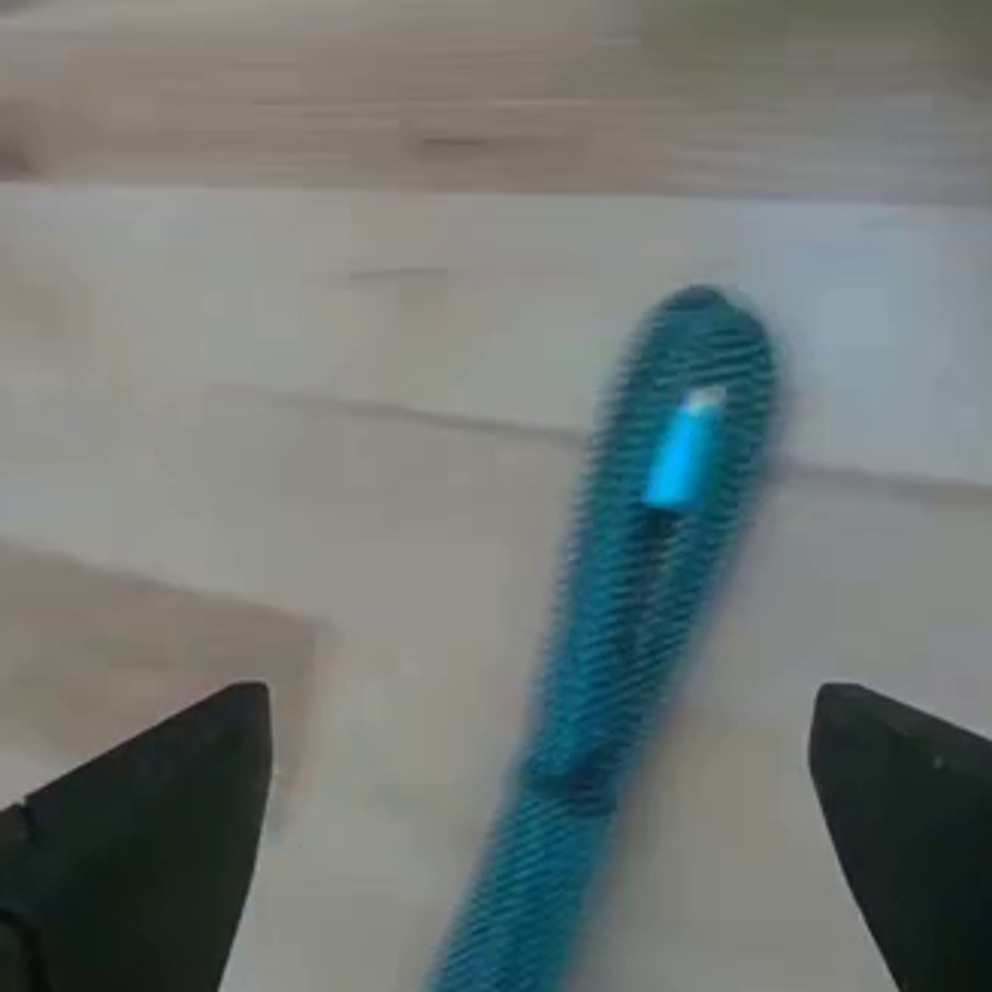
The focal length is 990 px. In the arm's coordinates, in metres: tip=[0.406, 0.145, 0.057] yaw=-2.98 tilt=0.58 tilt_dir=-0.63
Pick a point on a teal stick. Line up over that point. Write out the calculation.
Teal stick: pixel (606, 648)
Where the gripper would land: (678, 672)
Offset right in the picture ≈ -0.012 m
Offset up in the picture ≈ 0.004 m
Picture right, in the arm's axes = (cos(yaw), sin(yaw)) = (cos(-2.98), sin(-2.98)) = (-0.987, -0.161)
Picture up, in the arm's axes = (-sin(yaw), cos(yaw)) = (0.161, -0.987)
Move = offset right × picture right + offset up × picture up = -0.012 × (-0.987, -0.161) + 0.004 × (0.161, -0.987) = (0.012, -0.002) m
New position = tip + move = (0.406, 0.145) + (0.012, -0.002) = (0.418, 0.143) m
Length of the move = √(0.012² + (-0.002)²) = 0.012 m
Lined up before moving (within 0.02 m)? 0.012 < 0.02, so yes
